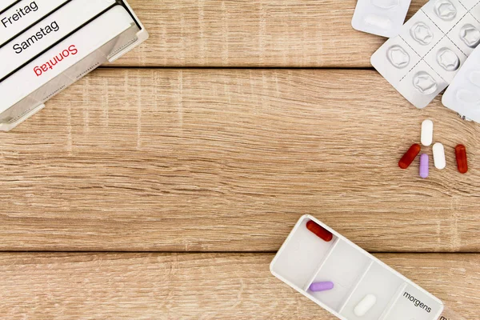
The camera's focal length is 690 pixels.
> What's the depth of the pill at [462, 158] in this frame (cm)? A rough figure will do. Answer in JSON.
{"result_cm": 43}
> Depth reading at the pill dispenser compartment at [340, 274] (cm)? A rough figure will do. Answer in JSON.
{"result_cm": 43}
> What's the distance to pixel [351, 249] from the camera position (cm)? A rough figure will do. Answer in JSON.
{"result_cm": 43}
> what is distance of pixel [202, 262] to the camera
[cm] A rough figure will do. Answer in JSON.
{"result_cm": 44}
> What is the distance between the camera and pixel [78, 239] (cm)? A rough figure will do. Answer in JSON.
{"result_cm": 44}
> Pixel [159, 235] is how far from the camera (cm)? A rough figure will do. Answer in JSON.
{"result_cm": 44}
